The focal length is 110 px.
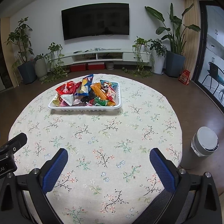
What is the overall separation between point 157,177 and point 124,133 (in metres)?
0.14

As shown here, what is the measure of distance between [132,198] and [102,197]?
0.06m

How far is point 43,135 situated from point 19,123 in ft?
0.55

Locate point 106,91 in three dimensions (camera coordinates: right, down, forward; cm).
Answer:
(-2.2, -7.8, 39.0)

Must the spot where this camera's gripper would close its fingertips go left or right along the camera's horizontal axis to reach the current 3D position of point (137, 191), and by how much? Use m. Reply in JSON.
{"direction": "right", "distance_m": 0.055}

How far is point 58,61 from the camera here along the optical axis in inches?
64.96

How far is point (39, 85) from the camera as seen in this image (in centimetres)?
167.8

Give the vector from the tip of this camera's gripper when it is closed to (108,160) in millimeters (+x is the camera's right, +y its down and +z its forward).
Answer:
(-3, 62, 89)

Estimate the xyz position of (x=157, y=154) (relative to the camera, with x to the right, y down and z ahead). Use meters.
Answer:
(0.044, 0.040, 0.089)

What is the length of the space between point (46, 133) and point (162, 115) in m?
0.38

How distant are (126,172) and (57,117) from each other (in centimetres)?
27.0

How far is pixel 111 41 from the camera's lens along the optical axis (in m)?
1.85

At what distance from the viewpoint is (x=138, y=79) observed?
5.649ft

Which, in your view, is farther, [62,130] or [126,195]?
[62,130]

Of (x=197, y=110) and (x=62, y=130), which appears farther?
(x=197, y=110)

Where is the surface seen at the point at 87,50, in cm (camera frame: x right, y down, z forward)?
(-49.8, -131.2, 190.2)

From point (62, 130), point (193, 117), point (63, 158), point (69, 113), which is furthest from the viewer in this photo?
point (193, 117)

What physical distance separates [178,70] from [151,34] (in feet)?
3.23

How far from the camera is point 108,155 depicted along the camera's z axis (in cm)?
22.6

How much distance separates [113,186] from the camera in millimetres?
169

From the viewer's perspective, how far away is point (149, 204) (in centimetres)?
13.4

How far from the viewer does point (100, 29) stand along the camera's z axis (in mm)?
1618

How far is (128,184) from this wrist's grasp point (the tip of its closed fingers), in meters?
0.11

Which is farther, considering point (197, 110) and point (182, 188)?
point (197, 110)

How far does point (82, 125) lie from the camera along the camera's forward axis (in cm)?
29.5

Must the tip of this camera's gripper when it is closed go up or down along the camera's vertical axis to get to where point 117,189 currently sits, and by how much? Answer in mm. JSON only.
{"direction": "down", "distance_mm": 103}

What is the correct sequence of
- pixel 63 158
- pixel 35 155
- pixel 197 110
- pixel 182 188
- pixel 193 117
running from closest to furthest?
pixel 182 188
pixel 63 158
pixel 35 155
pixel 193 117
pixel 197 110
